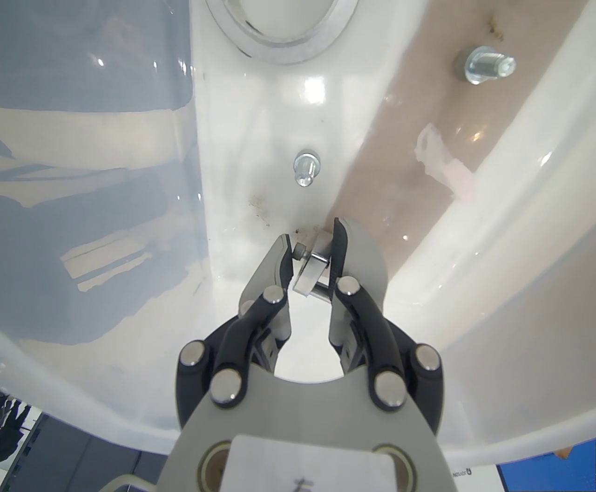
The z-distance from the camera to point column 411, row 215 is 128 mm.
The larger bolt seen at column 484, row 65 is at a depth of 75 mm.
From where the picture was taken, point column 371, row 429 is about 50 mm away.
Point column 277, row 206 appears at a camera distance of 126 mm.
